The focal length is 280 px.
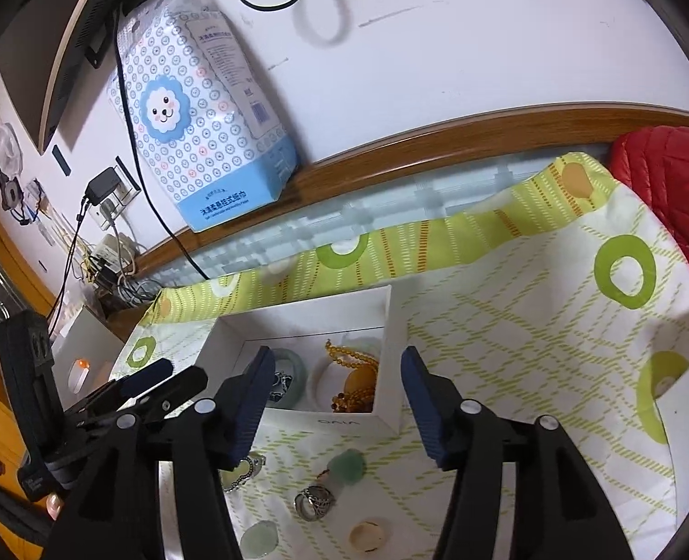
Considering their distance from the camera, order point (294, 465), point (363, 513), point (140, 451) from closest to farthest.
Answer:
point (140, 451)
point (363, 513)
point (294, 465)

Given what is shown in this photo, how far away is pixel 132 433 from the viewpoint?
53 mm

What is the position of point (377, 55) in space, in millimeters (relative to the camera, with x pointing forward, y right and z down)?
(212, 36, -227)

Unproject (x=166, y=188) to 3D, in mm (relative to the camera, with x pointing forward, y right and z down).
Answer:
(281, -220, -114)

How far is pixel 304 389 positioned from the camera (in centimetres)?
21.2

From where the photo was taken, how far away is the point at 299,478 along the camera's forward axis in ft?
0.520

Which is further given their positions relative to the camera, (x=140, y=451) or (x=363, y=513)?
(x=363, y=513)

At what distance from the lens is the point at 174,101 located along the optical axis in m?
0.195

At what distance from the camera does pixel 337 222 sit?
37.4 cm

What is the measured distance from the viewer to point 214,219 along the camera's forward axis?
0.309m

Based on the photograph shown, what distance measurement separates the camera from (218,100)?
0.199 meters

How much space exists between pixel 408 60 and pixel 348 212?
207mm

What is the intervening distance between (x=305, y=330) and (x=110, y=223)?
0.536 m

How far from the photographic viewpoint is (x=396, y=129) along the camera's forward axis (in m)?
0.266

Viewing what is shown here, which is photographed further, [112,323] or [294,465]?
[112,323]

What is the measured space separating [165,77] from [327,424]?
0.332 m

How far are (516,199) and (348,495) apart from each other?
0.920 ft

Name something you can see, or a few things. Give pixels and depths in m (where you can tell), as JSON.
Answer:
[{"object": "silver ring", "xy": [313, 501]}, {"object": "red cushion", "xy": [658, 167]}, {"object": "gourd-shaped pendant", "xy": [238, 474]}, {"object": "amber bead string", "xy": [353, 354]}, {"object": "blue-and-white tissue pack", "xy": [194, 117], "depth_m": 0.212}, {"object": "pale ring", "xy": [368, 533]}]
